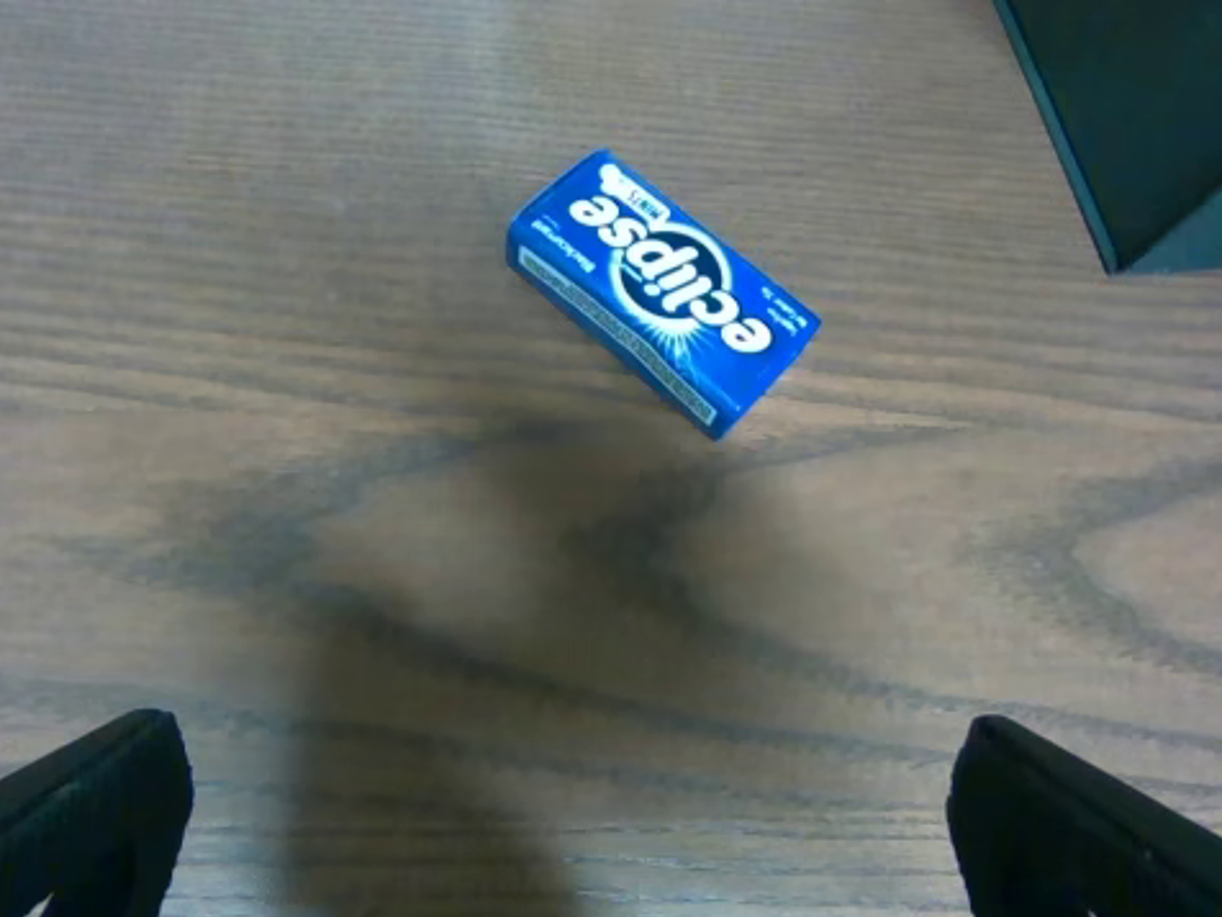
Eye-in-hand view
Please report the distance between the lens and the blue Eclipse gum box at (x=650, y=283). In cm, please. approximately 20.9 cm
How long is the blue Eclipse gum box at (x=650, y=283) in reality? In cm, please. approximately 7.7 cm
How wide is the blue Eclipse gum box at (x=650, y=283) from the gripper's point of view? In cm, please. approximately 3.9 cm
